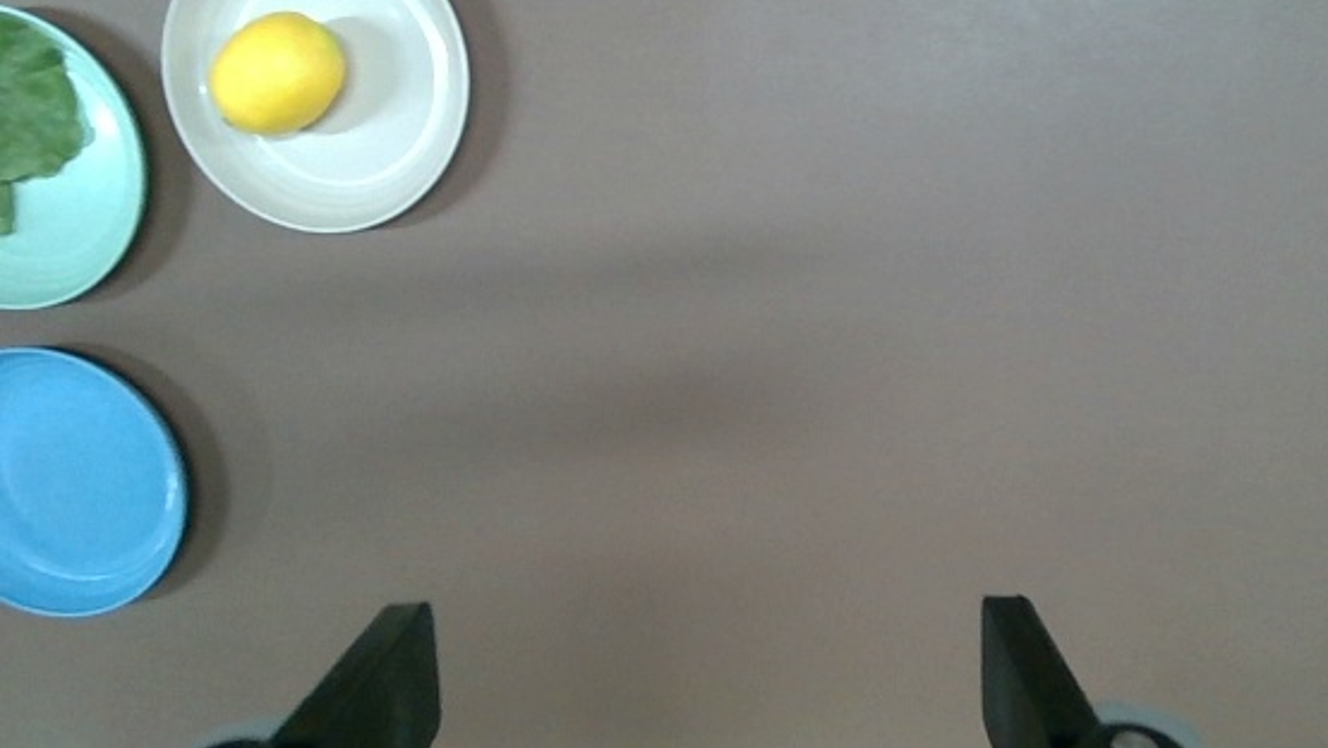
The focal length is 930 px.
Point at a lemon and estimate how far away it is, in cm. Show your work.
Pixel: (281, 70)
Endpoints: (222, 111), (336, 39)
Span in the image = √((336 − 222)² + (111 − 39)²) = 135 px
Actual span ≈ 7.7 cm
Depth = focal length × actual span / span in the image = 930 × 7.7 / 135 = 53.0 cm
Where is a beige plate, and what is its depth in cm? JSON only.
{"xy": [391, 166], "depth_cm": 59.5}
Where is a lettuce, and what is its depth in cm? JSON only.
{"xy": [32, 116], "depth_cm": 60.0}
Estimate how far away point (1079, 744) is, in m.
0.108
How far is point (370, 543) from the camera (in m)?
0.655
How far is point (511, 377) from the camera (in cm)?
62.4
